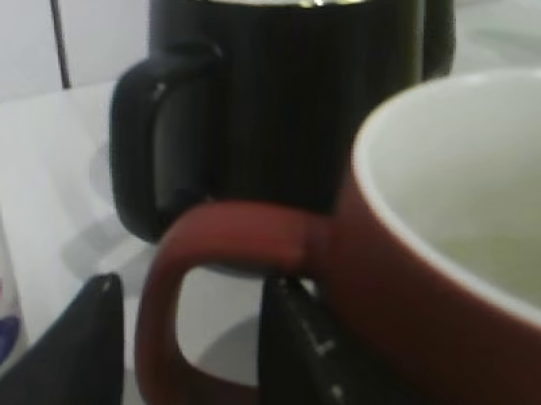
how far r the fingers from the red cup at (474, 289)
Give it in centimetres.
The distance separating the red cup at (474, 289) from the fingertips is 5.4 cm.
